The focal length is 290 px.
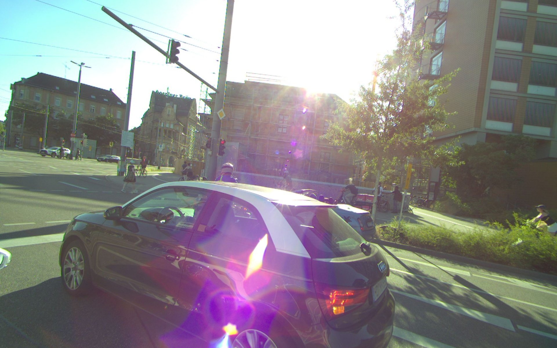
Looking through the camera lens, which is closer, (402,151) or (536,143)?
(402,151)

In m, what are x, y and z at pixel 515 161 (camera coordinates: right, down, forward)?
(17.89, -1.47, 21.72)

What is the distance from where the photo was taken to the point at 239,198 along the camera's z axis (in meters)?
2.36

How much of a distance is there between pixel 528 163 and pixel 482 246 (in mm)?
23279

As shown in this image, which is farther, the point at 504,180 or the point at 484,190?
the point at 484,190

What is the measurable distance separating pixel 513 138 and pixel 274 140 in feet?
78.9

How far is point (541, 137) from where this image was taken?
26.3 m

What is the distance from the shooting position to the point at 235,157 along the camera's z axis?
97.6 ft

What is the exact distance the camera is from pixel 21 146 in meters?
59.5

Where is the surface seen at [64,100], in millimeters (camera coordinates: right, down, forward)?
(-57169, -20728, 75986)

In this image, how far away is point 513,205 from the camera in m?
22.8

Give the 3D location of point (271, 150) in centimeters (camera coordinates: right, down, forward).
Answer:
(-117, -407, 3797)

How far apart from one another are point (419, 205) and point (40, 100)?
89252mm

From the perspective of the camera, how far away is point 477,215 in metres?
22.5

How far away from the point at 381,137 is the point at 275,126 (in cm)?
2939

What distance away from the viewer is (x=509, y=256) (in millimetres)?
7716

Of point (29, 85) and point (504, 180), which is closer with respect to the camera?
point (504, 180)

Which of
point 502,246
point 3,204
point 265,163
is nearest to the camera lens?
point 3,204

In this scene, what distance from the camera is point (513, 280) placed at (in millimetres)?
6558

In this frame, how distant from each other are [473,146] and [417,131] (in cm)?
1875

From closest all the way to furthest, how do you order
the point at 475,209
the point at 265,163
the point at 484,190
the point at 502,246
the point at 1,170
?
the point at 502,246
the point at 1,170
the point at 475,209
the point at 484,190
the point at 265,163

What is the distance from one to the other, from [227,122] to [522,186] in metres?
32.5

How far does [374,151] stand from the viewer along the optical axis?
9.45 meters
